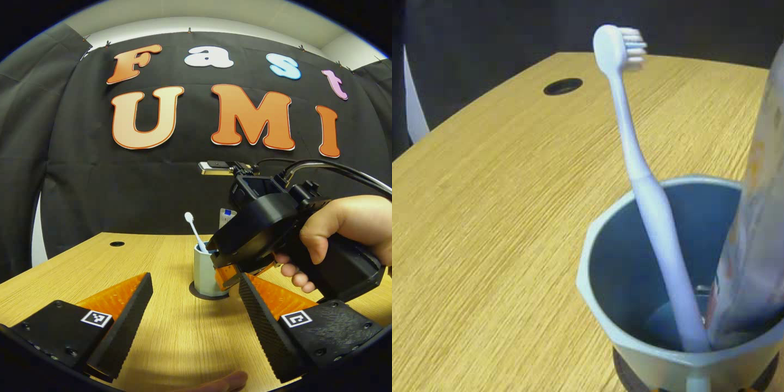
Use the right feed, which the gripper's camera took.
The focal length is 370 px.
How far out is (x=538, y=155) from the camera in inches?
14.06

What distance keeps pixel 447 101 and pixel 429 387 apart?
76.8 cm

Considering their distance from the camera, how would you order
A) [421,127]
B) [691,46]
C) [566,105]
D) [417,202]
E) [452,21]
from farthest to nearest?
1. [421,127]
2. [452,21]
3. [691,46]
4. [566,105]
5. [417,202]

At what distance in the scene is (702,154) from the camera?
312 mm

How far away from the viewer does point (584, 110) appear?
411 mm

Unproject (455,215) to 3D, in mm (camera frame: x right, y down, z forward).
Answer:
(-128, 16, 323)

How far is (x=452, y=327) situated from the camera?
0.747 ft

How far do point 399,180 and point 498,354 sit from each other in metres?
0.320

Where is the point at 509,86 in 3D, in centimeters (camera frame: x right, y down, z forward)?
(-13.8, -20.2, 55.7)

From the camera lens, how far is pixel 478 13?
22.83 inches

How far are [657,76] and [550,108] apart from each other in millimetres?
158

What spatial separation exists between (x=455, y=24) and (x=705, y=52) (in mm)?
494

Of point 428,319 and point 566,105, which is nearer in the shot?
point 428,319

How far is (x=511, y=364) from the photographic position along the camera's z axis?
0.195 metres

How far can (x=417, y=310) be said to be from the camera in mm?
248

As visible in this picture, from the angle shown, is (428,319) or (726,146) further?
(726,146)

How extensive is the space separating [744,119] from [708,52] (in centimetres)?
24.1

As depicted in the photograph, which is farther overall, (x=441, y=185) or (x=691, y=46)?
(x=691, y=46)

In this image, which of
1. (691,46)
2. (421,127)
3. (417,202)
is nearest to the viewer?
(417,202)

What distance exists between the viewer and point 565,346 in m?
0.194

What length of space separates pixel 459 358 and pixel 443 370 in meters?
0.018

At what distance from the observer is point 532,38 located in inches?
23.64

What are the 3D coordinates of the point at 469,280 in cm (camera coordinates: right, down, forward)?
(-9.3, 6.7, 25.5)
